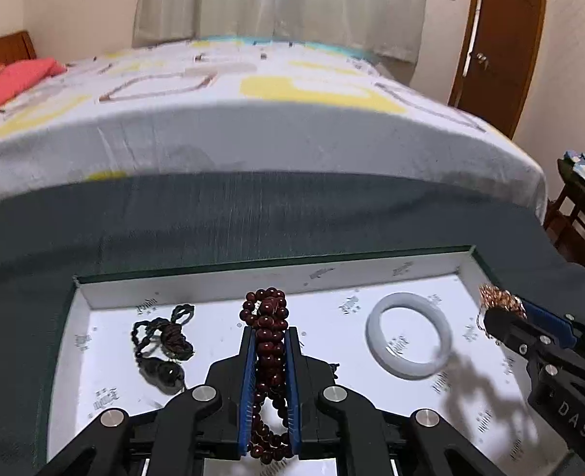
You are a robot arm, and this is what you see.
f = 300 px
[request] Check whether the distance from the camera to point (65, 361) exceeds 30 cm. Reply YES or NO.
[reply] NO
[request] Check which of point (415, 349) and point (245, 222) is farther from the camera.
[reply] Point (245, 222) is the more distant one.
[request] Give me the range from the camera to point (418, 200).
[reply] Its depth is about 36.9 cm.
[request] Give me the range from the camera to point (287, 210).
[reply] 31.4 cm from the camera.
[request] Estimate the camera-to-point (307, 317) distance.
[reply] It's about 20.0 cm away.
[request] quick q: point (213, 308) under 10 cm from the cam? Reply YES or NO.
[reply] NO
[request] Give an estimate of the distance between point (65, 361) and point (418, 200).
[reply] Best guess: 40.7 cm.
